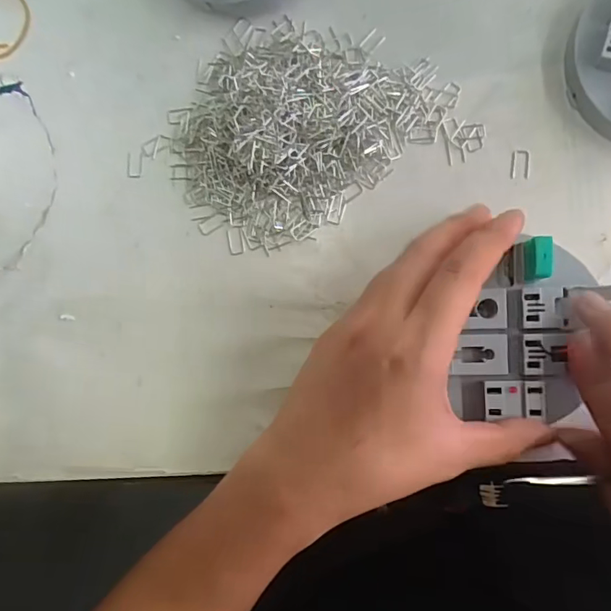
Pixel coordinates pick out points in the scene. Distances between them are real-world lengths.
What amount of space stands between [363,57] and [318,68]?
0.028m

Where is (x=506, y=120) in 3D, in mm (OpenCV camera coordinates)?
(113, -104, 278)

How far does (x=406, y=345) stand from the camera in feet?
0.664

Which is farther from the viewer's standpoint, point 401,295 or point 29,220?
point 29,220

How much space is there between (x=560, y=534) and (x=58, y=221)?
1.334ft

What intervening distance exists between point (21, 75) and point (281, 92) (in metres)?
0.171

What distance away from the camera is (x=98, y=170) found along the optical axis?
0.301 meters

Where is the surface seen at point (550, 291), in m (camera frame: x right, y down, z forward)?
(0.126, -0.007, 0.249)

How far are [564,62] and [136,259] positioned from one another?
27.0 centimetres

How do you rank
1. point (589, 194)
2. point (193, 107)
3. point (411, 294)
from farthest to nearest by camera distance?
point (193, 107) > point (589, 194) > point (411, 294)

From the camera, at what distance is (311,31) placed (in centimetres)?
29.5

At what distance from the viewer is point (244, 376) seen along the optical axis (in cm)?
28.4

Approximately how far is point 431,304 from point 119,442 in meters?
0.195

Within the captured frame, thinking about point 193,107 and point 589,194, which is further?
point 193,107

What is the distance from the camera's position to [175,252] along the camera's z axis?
0.293 m

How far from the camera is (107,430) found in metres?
0.282

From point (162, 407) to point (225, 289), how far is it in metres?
0.079

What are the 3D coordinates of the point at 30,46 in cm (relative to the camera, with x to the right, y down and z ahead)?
(-17.3, -16.2, 31.5)

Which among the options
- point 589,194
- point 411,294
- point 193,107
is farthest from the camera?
point 193,107

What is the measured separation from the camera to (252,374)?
283mm

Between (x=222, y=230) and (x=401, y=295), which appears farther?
(x=222, y=230)

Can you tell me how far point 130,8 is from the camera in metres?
0.311

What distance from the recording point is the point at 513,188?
0.901 feet
